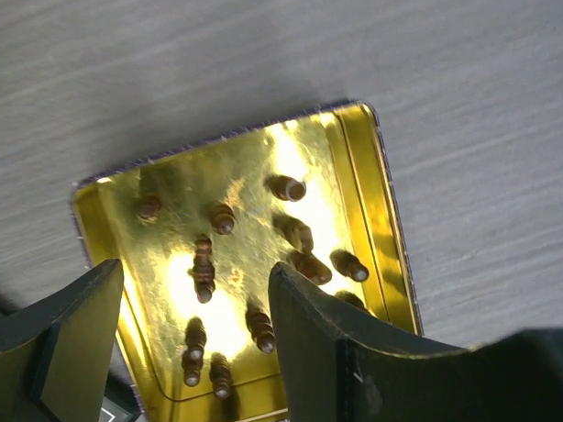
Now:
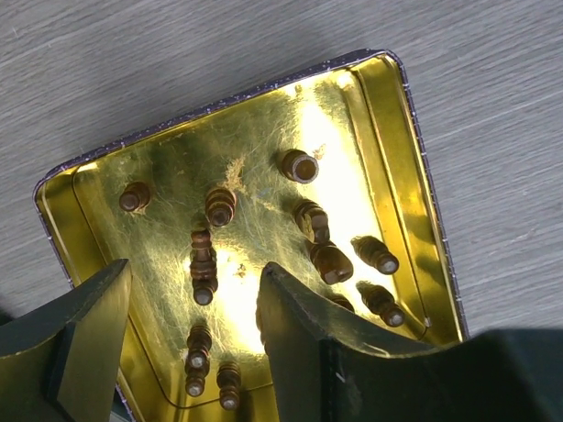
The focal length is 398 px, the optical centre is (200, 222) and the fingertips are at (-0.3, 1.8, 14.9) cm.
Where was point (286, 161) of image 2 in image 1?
[280, 184]
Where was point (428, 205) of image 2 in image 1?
[394, 227]
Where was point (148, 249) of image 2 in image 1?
[155, 254]
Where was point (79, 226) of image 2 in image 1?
[98, 230]
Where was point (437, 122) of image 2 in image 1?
[400, 159]
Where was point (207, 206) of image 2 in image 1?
[212, 218]
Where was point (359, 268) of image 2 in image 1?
[335, 276]
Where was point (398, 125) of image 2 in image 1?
[371, 159]
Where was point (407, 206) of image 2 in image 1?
[376, 227]
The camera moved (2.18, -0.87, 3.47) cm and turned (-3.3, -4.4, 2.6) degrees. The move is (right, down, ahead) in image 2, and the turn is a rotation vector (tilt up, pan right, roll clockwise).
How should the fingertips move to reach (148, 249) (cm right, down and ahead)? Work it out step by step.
Same point in image 1: (155, 254)
Lens distortion: small
Without the rotation = (155, 254) rotated by (3.3, 4.4, -2.6) degrees = (187, 232)
Disparity in x = 187 − 148 = 39 px
Pixels from centre = 187 − 200 = -13 px
Depth = (focal length × move right − pixels from centre × move ahead) / disparity = (398 × 2.18 − (-13) × 3.47) / 39 = (867.64 − (-45.11)) / 39 = 912.75 / 39 = 23.4 cm
Right of the camera = (x − centre x) × depth / focal length = (148 − 200) × 23.4 / 398 = -3.1 cm
Down from the camera = (y − centre y) × depth / focal length = (249 − 222) × 23.4 / 398 = 1.6 cm
From the fingertips = (right, down, depth) − fingertips = (-3.1, 1.6, 23.4) − (-0.3, 1.8, 14.9) = (-2.8, -0.2, 8.5) cm
Is that point where the fingertips would close? no
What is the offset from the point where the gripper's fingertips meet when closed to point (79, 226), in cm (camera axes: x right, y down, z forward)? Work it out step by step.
Same point in image 1: (98, 230)
Lens distortion: small
Without the rotation = (98, 230) rotated by (3.3, 4.4, -2.6) degrees = (130, 211)
Disparity in x = 130 − 79 = 51 px
Pixels from centre = 130 − 200 = -70 px
Depth = (focal length × move right − pixels from centre × move ahead) / disparity = (398 × 2.18 − (-70) × 3.47) / 51 = (867.64 − (-242.9)) / 51 = 1110.54 / 51 = 21.8 cm
Right of the camera = (x − centre x) × depth / focal length = (79 − 200) × 21.8 / 398 = -6.6 cm
Down from the camera = (y − centre y) × depth / focal length = (226 − 222) × 21.8 / 398 = 0.2 cm
From the fingertips = (right, down, depth) − fingertips = (-6.6, 0.2, 21.8) − (-0.3, 1.8, 14.9) = (-6.3, -1.6, 6.9) cm
Is that point where the fingertips would close? no
